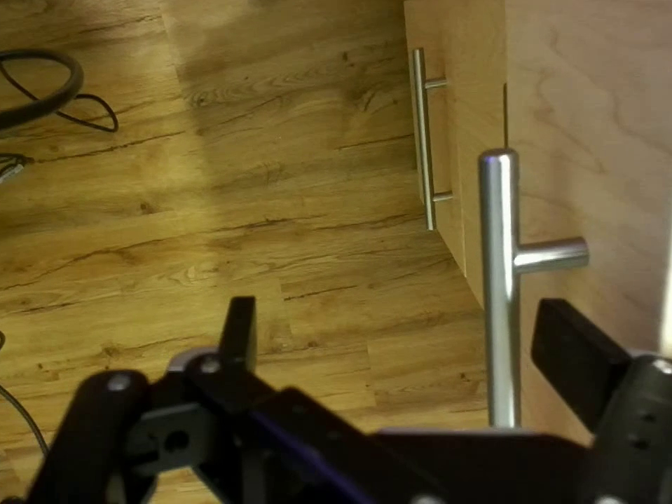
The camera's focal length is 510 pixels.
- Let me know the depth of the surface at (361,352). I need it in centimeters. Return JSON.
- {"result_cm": 107.9}
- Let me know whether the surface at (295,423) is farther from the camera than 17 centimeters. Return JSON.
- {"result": false}
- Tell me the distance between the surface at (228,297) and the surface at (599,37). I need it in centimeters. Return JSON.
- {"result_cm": 93.3}
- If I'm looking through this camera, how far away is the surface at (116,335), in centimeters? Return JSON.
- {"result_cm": 104.7}
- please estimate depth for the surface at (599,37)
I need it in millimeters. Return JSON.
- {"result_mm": 142}
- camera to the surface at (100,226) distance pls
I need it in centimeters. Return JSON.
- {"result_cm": 94.5}
